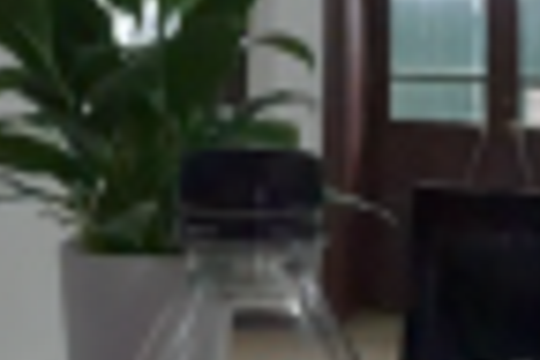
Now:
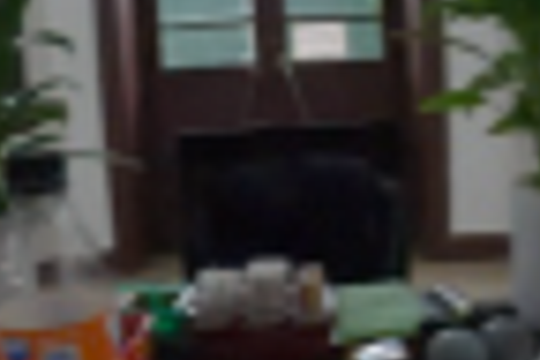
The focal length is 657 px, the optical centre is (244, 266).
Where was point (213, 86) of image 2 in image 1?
[441, 143]
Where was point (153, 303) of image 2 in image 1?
out of view
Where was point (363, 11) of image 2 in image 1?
out of view
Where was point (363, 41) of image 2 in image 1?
out of view
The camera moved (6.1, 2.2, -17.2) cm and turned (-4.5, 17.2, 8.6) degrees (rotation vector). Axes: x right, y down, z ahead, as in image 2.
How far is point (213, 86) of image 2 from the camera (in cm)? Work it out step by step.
Match in image 1: (441, 143)
Lens distortion: too large to triangulate
Depth by eye: about 367.7 cm
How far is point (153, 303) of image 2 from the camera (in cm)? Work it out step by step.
Match in image 1: out of view, so can't triangulate
Depth by eye: about 69.4 cm
